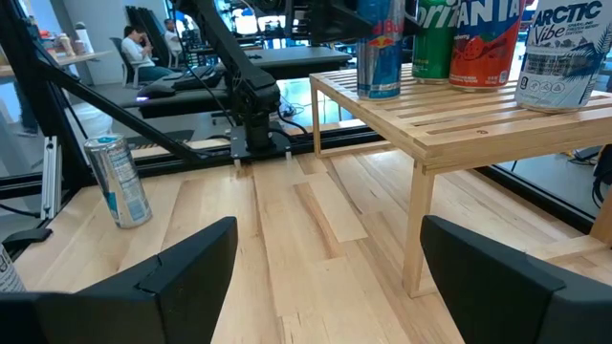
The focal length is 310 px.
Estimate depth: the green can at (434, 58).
About 0.409 meters
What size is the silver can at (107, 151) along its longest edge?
About 0.135 meters
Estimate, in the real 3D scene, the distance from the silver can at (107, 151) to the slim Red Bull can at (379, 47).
About 0.366 meters
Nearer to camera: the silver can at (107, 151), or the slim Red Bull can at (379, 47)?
The slim Red Bull can
